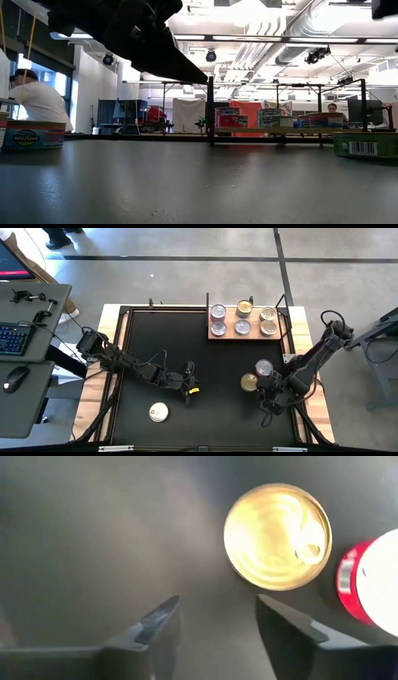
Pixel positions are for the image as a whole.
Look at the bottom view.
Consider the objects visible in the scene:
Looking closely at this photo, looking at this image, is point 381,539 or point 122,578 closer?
point 381,539

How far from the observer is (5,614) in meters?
0.227

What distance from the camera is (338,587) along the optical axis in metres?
0.184

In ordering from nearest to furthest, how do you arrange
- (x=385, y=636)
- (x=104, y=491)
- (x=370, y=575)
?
(x=370, y=575) < (x=385, y=636) < (x=104, y=491)

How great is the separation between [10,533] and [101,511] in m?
0.113

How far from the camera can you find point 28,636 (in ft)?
0.731

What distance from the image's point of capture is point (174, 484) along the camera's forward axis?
212 millimetres

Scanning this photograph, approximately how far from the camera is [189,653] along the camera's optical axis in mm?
202

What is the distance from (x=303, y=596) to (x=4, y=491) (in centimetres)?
35.1

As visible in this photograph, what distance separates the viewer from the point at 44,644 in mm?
220

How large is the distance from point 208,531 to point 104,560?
116 mm

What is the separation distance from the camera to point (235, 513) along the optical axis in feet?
0.563

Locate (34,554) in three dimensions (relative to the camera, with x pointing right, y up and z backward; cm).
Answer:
(-19.2, 1.6, -22.6)

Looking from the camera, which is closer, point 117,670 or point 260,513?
point 117,670

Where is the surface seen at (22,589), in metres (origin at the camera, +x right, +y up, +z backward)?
(-0.204, -0.023, -0.226)

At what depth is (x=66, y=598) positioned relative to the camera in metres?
0.220

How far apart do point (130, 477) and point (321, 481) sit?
0.196 meters

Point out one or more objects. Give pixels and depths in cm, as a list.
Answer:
- red can (370, 577): 15.9 cm
- gold can (277, 535): 16.9 cm
